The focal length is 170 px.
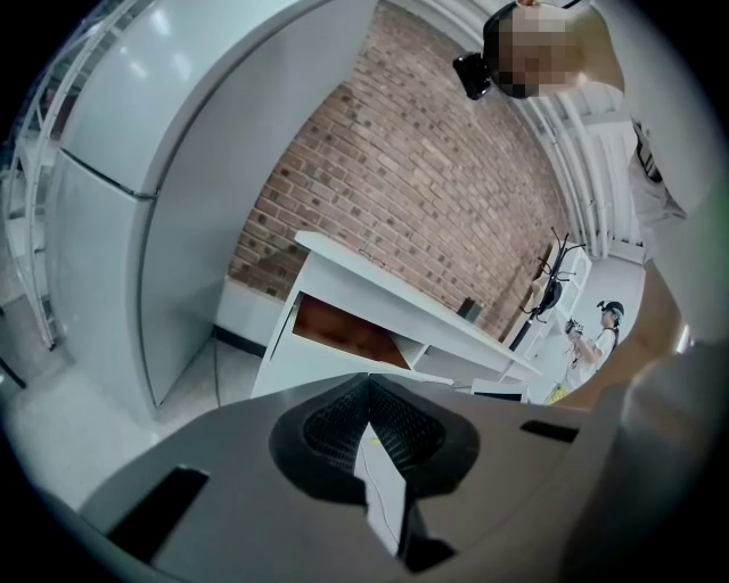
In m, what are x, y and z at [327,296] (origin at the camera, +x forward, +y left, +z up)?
(0.295, 0.068, -0.013)

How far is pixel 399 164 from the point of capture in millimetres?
726

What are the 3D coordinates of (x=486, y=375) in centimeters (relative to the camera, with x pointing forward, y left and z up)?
(60.6, -51.7, -36.9)

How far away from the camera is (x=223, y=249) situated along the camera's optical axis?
1.734 ft

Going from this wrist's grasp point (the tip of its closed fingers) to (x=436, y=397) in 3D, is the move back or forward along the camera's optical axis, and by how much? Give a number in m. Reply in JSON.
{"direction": "back", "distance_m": 0.047}

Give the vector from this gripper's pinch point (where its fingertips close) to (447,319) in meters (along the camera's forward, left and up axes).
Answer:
(0.197, -0.145, -0.004)

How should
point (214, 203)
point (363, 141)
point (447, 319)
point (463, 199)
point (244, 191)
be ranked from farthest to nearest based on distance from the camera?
point (463, 199) > point (363, 141) > point (244, 191) > point (214, 203) > point (447, 319)

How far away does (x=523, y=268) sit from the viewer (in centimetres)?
119.8

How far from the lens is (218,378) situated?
1.856 feet

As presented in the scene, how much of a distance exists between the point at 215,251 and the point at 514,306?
2114 millimetres

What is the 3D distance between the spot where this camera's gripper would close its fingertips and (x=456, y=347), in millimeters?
406

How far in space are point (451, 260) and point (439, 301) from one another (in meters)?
0.269

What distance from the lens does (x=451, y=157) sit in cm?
76.4

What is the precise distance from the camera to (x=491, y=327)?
4.316ft

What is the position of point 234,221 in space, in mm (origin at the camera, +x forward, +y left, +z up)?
(501, 469, 241)

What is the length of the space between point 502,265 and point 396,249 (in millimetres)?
920

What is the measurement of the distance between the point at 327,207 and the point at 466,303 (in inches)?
36.61

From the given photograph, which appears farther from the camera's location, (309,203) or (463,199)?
(463,199)

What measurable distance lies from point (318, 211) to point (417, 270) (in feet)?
1.969

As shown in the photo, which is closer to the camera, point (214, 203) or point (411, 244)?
point (214, 203)

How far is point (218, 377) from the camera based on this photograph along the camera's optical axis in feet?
1.868

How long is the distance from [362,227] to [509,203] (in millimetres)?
1107

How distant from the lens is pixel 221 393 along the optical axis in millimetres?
524

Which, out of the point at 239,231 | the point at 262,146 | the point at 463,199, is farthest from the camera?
the point at 463,199

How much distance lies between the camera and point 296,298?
290mm

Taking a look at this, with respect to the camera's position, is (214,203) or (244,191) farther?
(244,191)

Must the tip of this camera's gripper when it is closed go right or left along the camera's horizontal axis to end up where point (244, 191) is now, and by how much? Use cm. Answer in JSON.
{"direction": "left", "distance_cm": 41.5}
